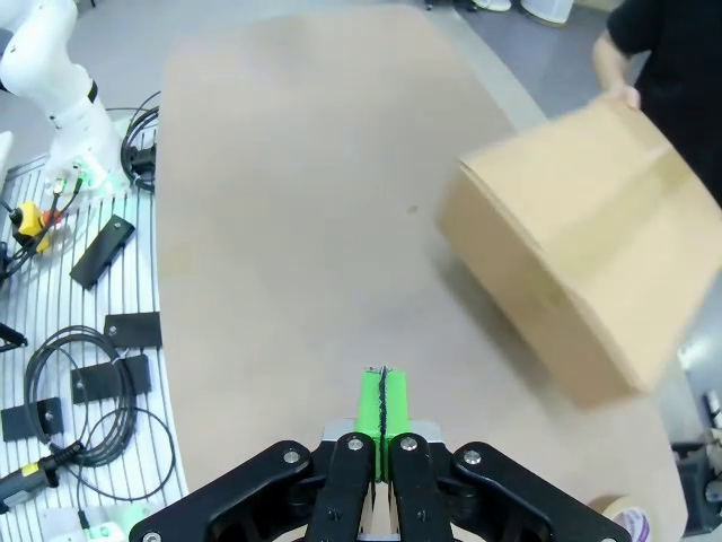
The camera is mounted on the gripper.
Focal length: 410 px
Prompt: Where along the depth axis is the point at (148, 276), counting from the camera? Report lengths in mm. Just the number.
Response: 650

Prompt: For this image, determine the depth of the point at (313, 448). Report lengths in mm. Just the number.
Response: 414

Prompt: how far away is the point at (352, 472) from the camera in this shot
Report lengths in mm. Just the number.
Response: 92

